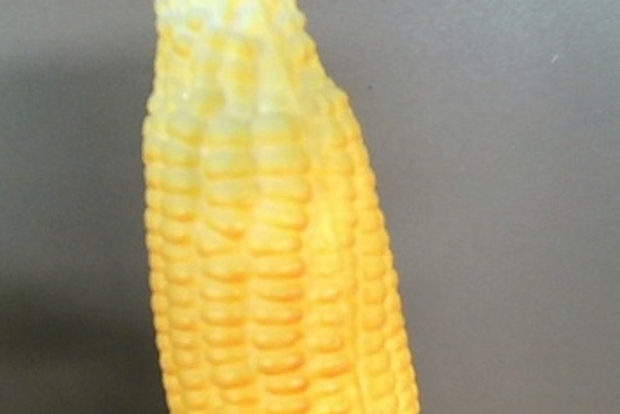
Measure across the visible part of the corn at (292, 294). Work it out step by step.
Physical span ≈ 4.2 cm
Edges: (156, 319), (394, 276)
Span in pixels = √((394 - 156)² + (319 - 276)²) = 242 px
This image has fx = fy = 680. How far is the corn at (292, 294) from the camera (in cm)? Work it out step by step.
Distance = focal length × physical span / span in pixels = 680 × 4.2 / 242 = 11.8 cm
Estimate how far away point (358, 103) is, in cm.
29.0
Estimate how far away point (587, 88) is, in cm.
29.0
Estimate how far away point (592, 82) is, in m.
0.290
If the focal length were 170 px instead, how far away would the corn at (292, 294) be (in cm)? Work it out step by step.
Distance = focal length × physical span / span in pixels = 170 × 4.2 / 242 = 3.0 cm
